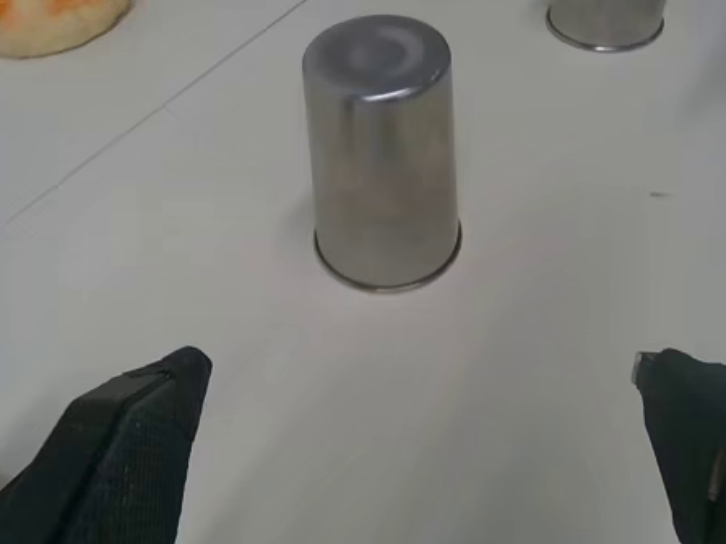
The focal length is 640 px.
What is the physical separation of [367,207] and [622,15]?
0.616ft

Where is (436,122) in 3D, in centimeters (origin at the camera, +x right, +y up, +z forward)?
(2.4, 4.8, 21.3)

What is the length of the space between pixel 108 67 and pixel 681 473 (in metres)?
0.353

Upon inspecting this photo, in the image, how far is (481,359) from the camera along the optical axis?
0.217 meters

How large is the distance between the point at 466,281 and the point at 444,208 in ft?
0.094

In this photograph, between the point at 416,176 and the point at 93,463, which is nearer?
the point at 93,463

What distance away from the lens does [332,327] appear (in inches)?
9.20

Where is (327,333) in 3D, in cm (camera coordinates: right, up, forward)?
(-1.3, -2.3, 23.2)

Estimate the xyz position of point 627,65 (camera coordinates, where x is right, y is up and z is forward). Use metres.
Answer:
(0.129, 0.100, 0.316)

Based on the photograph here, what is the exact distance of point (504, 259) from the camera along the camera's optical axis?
246mm

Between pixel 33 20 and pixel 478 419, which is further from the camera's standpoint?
pixel 33 20

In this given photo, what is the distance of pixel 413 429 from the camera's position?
202 mm

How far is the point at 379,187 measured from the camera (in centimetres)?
21.9

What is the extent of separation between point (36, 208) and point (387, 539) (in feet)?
0.706

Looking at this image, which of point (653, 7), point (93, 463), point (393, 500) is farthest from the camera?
point (653, 7)

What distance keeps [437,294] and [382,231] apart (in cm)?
3.2

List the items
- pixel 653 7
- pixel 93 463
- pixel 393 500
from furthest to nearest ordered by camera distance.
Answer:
pixel 653 7 → pixel 393 500 → pixel 93 463

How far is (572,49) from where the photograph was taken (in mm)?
329

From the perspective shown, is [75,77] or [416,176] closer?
[416,176]

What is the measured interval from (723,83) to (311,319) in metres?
0.223

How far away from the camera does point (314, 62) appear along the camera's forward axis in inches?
7.94

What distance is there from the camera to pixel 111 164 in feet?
0.987

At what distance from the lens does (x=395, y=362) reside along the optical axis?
22.1 cm
